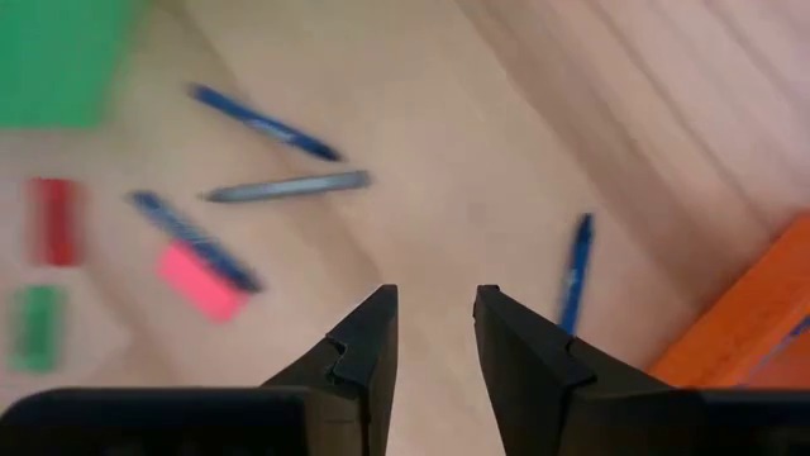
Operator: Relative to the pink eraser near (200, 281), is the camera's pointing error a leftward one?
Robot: no
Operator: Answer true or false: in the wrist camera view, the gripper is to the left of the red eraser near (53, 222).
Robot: false
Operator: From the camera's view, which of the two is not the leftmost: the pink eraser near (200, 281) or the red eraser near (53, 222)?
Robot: the pink eraser
